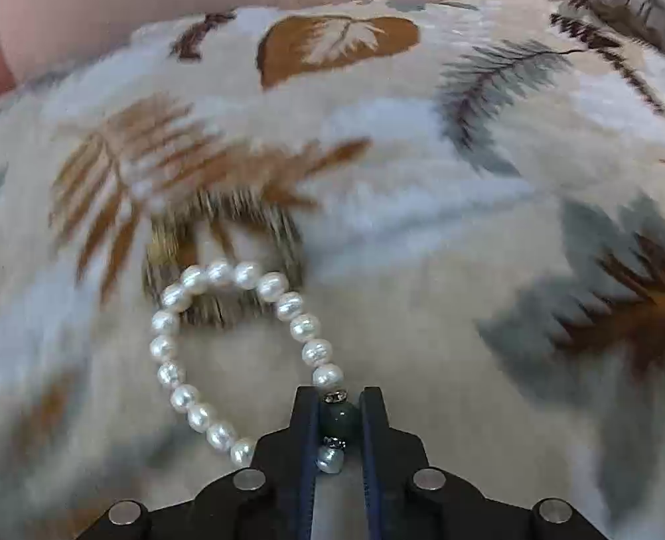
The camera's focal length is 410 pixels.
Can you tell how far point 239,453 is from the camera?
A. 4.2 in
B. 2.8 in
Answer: A
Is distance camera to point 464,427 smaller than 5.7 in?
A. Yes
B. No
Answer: A
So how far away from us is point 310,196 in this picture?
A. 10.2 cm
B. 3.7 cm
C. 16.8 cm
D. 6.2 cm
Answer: C
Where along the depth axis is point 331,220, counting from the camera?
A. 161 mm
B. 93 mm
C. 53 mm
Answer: A
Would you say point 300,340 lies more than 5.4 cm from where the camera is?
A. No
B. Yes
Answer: B
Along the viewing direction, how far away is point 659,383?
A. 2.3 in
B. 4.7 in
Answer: B
